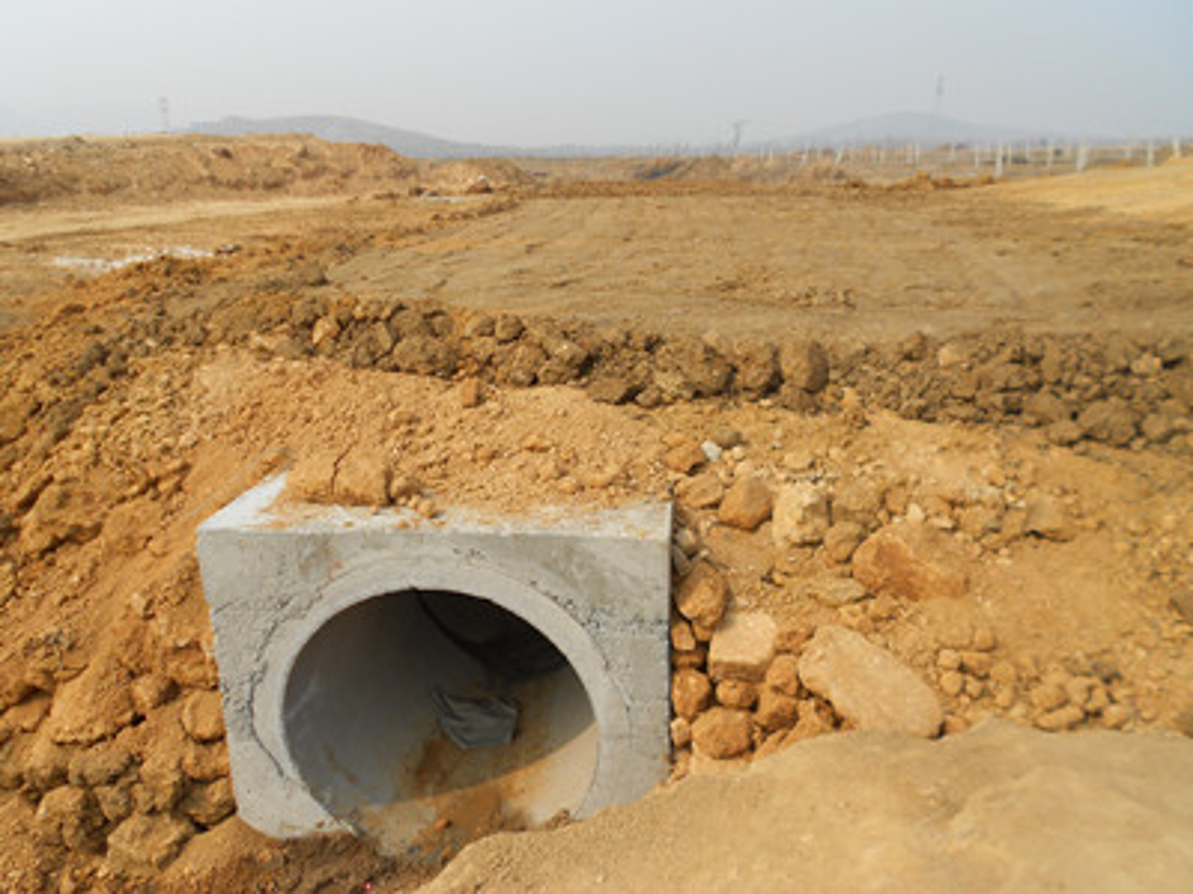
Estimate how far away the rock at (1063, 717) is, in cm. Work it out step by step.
Opposite edges: (1038, 727), (1084, 711)
True span ≈ 17.4 cm
Span in the image = √((1084 − 1038)² + (727 − 711)²) = 49 px
Focal length ≈ 900 px
Distance = focal length × true span ÷ span in the image = 900 × 17.4 ÷ 49 = 319.6 cm
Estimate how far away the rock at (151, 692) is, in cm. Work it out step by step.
Opposite edges: (137, 712), (176, 685)
True span ≈ 17.9 cm
Span in the image = √((176 − 137)² + (712 − 685)²) = 47 px
Distance = focal length × true span ÷ span in the image = 900 × 17.9 ÷ 47 = 342.8 cm
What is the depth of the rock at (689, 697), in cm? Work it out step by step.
Opposite edges: (691, 668), (691, 720)
True span ≈ 18.6 cm
Span in the image = 720 − 668 = 52 px
Distance = focal length × true span ÷ span in the image = 900 × 18.6 ÷ 52 = 321.9 cm
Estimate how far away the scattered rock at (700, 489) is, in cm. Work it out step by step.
Opposite edges: (675, 491), (724, 491)
True span ≈ 19.4 cm
Span in the image = 724 − 675 = 49 px
Distance = focal length × true span ÷ span in the image = 900 × 19.4 ÷ 49 = 356.3 cm
